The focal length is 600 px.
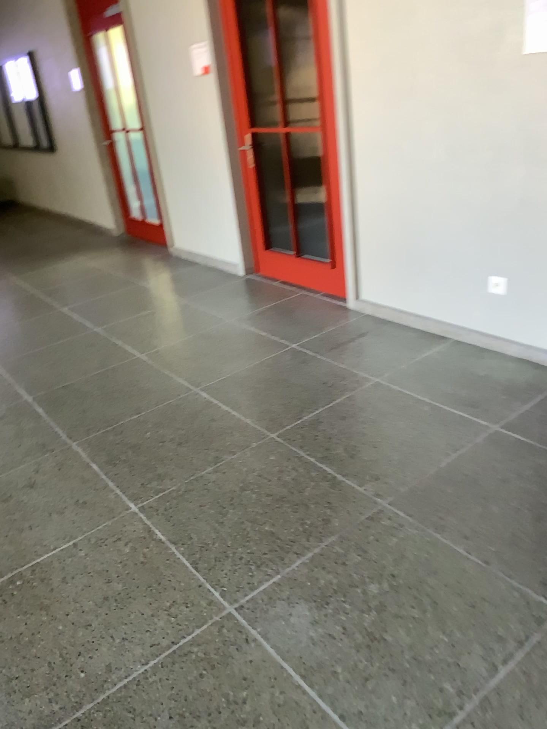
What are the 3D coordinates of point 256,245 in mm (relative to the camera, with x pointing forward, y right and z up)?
(4742, -124, 879)

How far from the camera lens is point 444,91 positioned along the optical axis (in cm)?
294

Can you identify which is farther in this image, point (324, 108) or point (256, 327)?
point (256, 327)

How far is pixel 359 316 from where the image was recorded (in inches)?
151

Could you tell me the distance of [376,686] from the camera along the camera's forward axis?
1.57 m

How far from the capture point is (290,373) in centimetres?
322

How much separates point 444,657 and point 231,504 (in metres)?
0.96

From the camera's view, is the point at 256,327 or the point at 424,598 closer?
the point at 424,598

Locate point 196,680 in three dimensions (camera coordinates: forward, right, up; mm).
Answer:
(1646, -207, -886)

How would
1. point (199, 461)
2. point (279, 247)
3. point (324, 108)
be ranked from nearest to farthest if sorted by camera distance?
point (199, 461)
point (324, 108)
point (279, 247)

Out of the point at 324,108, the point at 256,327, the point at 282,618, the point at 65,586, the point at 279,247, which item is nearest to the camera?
the point at 282,618

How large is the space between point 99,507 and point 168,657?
817mm

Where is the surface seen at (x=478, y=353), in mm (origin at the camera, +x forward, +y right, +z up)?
(3170, 1086, 18)

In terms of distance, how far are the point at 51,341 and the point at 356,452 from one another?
2.46 m

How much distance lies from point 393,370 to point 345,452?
75 centimetres

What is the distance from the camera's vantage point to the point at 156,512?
231 cm

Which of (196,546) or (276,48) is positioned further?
(276,48)

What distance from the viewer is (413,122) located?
3145mm

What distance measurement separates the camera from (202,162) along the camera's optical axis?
489 cm

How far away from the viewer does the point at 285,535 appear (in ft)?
6.96

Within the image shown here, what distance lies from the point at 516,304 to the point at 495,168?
0.68 metres

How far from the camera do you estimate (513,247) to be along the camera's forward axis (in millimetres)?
2934

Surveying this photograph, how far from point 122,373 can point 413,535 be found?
2039 millimetres
